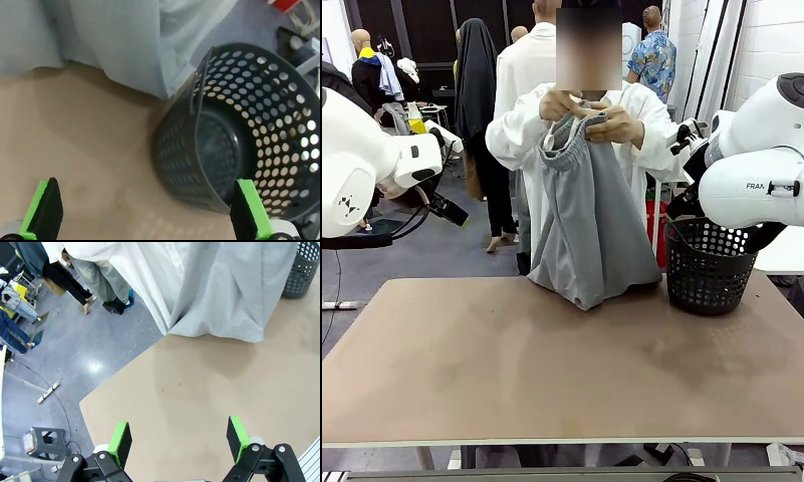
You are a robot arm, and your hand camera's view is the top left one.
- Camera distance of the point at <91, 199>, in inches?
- It's 18.5 in away.
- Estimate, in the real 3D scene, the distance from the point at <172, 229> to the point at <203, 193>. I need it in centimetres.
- About 17.6 cm.
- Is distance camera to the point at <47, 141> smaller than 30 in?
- yep
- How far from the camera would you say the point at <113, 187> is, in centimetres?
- 48.7 cm or so.
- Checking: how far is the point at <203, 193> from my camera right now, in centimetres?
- Estimated at 36.0 cm.
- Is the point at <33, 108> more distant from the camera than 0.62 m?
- nope
